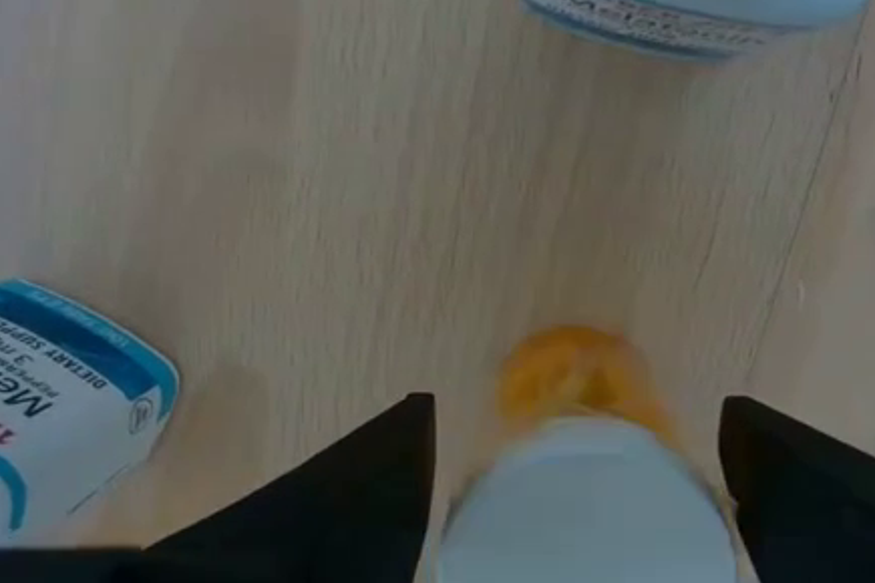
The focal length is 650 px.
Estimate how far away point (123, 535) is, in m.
0.176
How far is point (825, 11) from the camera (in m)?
0.076
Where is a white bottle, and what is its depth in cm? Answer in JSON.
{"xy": [680, 3], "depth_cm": 7.5}
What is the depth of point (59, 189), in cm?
14.9
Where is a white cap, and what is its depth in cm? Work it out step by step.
Pixel: (588, 559)
Endpoints: (441, 545), (731, 545)
Size in the image = 731 - 441 = 290 px
Real size ~ 4.1 cm
Distance from the camera = focal length * real size / size in the image = 650 * 4.1 / 290 = 9.2 cm
